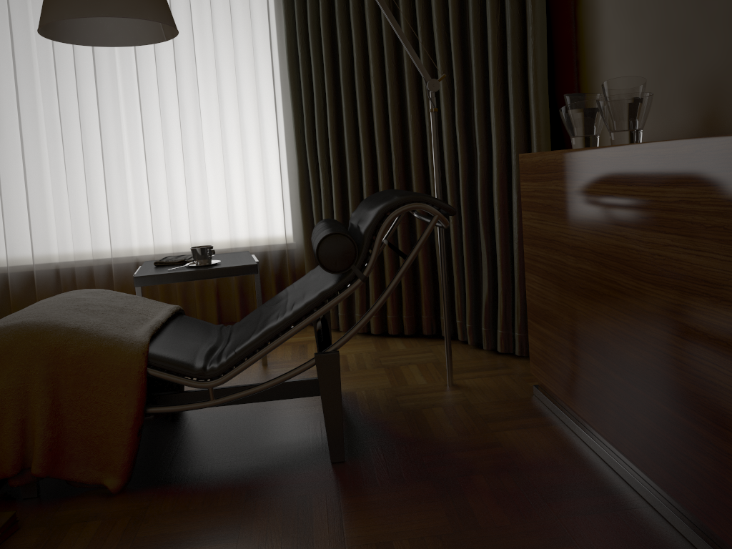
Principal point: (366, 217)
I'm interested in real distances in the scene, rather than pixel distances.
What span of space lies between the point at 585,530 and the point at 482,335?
1.43m

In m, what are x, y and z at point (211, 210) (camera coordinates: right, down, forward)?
(-0.90, -0.04, 3.67)

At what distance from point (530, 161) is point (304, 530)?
1.35m

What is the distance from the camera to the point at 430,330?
3215mm

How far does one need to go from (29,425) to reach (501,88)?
7.09 ft

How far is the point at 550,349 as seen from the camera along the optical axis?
2131 mm

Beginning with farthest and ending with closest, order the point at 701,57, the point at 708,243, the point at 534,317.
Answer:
the point at 534,317
the point at 701,57
the point at 708,243

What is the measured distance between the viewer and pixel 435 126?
244cm

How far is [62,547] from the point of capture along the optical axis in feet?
5.16

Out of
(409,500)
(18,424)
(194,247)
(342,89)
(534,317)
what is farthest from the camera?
(342,89)

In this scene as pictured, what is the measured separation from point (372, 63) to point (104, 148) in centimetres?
159

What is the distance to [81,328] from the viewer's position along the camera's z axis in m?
1.87

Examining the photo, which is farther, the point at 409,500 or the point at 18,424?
the point at 18,424

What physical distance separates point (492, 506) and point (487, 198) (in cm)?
151

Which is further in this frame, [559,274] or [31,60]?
[31,60]

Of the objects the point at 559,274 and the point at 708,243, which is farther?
the point at 559,274

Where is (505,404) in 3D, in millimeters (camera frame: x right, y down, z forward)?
(506, 676, 2287)

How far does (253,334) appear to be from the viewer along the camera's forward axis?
77.1 inches

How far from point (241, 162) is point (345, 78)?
2.72ft

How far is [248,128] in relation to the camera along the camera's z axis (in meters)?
3.65

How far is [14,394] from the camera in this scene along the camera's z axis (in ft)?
5.87

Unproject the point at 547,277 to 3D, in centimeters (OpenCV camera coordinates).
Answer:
(60, 20, 210)

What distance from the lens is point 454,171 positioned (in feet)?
9.85
